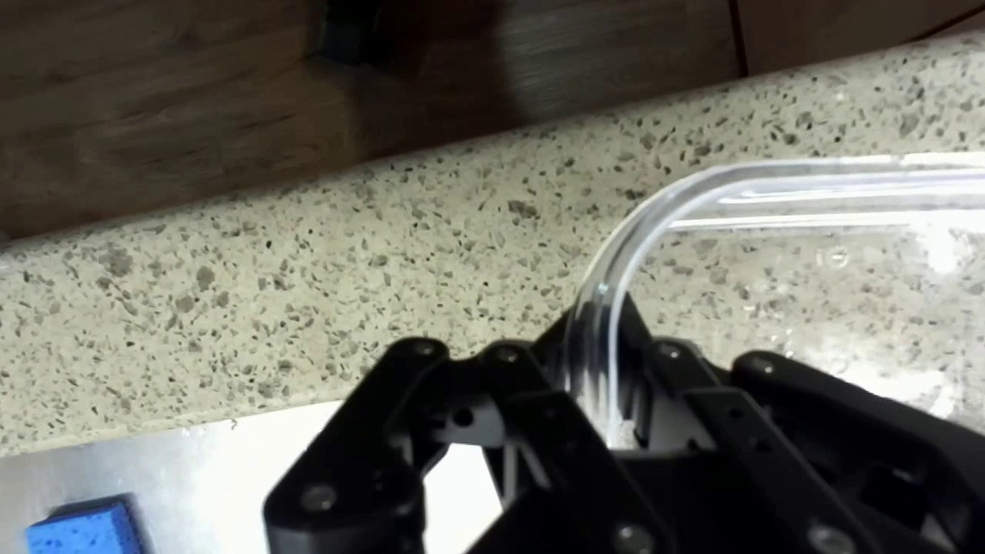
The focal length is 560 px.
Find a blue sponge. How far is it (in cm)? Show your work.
Position in the image: (85, 531)
Opposite edges: (28, 527), (133, 527)
Size in pixels = 133 - 28 = 105 px
Physical size: about 7.6 cm
Depth = focal length * physical size / size in pixels = 560 * 7.6 / 105 = 40.5 cm
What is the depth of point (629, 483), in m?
0.078
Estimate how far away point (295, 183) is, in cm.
22.5
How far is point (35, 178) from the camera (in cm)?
118.4
